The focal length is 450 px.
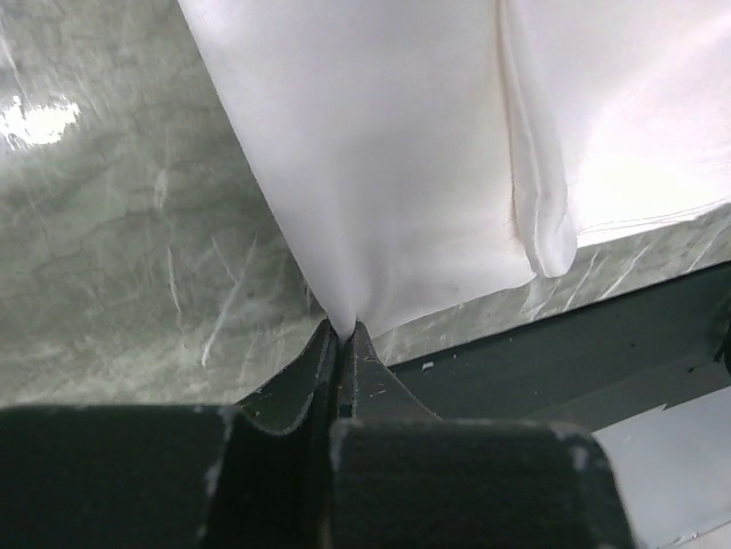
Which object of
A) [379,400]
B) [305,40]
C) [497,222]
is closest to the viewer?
[379,400]

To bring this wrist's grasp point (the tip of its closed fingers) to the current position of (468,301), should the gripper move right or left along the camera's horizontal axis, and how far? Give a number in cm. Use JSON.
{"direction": "right", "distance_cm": 4.9}

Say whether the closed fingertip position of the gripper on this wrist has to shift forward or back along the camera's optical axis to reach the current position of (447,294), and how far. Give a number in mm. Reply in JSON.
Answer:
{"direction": "forward", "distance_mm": 20}

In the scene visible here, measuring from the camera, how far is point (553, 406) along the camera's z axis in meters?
0.253

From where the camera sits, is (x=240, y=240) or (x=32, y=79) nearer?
(x=32, y=79)

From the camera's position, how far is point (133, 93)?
0.344 ft

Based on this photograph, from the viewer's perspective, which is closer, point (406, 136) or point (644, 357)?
point (406, 136)

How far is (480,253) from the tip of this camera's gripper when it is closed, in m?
0.056

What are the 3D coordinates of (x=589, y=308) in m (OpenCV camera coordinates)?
(0.110, 0.015, 0.216)

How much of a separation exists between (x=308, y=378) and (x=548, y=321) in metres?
0.153

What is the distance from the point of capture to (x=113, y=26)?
0.097m

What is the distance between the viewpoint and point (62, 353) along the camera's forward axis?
0.138 m

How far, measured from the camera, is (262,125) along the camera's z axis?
11.7 centimetres

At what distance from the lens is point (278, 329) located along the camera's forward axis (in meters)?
0.161

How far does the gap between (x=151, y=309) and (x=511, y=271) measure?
0.127m

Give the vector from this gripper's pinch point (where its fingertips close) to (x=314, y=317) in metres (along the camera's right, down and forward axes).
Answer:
(-0.012, -0.003, 0.014)

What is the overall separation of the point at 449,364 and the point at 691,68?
0.459ft

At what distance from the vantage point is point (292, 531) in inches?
2.53

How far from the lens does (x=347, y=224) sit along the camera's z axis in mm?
141

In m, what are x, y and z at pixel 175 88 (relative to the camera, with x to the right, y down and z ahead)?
(-0.046, -0.046, 0.107)

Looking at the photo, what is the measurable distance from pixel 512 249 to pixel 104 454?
0.502 feet

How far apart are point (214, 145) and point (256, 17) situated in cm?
3.3

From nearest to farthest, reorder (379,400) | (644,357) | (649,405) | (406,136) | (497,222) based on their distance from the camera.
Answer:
(379,400) < (406,136) < (497,222) < (644,357) < (649,405)

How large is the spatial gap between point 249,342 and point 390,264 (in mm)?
57

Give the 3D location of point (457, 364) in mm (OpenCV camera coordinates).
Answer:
(43, 40, 204)

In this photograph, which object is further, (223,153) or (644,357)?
(644,357)

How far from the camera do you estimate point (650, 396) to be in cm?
29.0
